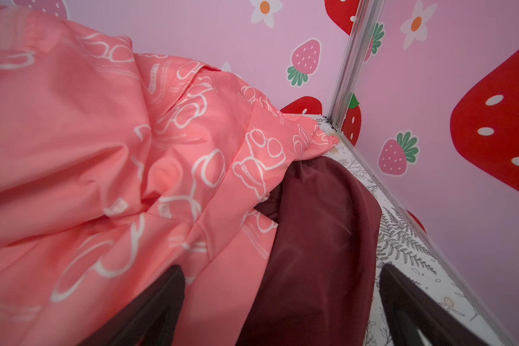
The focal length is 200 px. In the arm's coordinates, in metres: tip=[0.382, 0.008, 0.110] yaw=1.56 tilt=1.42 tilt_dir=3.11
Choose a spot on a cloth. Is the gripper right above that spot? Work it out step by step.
Cloth: at (314, 298)
Spot straight below the gripper: (265, 336)
Error right in the image ≈ 0.037 m
Error up in the image ≈ 0.023 m
Image right, in the arm's axes = (cos(yaw), sin(yaw)) = (cos(1.56), sin(1.56)) = (0.011, 1.000)
Image up, in the arm's axes = (-sin(yaw), cos(yaw)) = (-1.000, 0.011)
Move = error right * image right + error up * image up = 0.037 * (0.011, 1.000) + 0.023 * (-1.000, 0.011) = (-0.023, 0.037) m
Goal = tip + move = (0.382, 0.008) + (-0.023, 0.037) = (0.359, 0.045) m
Length of the move = sqrt((-0.023)^2 + 0.037^2) = 0.044 m
Lined up (within 0.02 m)? 0.044 >= 0.02, so no
